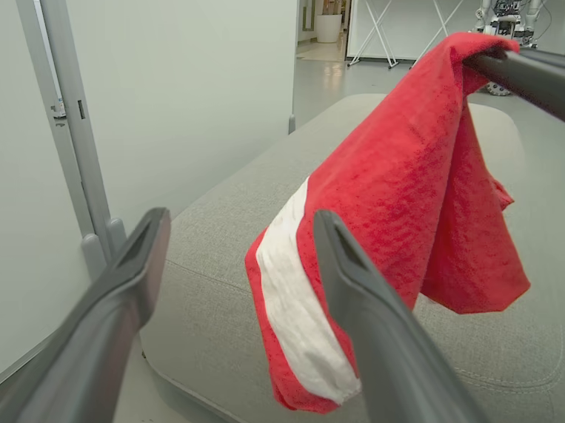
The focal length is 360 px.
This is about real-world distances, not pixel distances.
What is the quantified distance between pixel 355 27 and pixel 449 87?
4.15 meters

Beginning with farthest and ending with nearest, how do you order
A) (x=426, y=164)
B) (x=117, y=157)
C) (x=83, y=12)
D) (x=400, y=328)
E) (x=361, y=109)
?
(x=361, y=109) > (x=117, y=157) > (x=83, y=12) > (x=426, y=164) > (x=400, y=328)

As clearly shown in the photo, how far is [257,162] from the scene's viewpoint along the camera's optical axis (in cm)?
75.6

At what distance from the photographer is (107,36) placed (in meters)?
0.64

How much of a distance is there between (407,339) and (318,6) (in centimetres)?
563.6

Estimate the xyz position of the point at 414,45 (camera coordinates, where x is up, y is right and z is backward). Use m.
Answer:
(1.650, 1.297, -3.701)

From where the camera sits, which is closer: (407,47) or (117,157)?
(117,157)

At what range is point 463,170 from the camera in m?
0.21

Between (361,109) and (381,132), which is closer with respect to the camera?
(381,132)

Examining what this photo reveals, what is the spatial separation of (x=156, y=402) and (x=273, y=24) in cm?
115.4

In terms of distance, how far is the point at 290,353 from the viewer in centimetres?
21.3

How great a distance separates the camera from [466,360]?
0.39 metres

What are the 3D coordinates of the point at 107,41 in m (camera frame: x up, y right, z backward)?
(0.328, -0.331, -0.638)

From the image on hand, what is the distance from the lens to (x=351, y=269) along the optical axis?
8.7cm

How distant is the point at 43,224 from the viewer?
603mm

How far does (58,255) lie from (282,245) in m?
0.61

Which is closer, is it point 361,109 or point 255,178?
point 255,178

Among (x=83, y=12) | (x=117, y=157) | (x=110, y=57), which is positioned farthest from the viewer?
(x=117, y=157)

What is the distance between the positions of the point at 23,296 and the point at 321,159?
62.0cm

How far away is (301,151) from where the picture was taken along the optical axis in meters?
0.78

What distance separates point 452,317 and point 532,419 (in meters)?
0.11

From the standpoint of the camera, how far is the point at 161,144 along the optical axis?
0.84 meters

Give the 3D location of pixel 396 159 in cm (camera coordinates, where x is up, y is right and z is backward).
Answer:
(2.7, 5.7, -19.1)
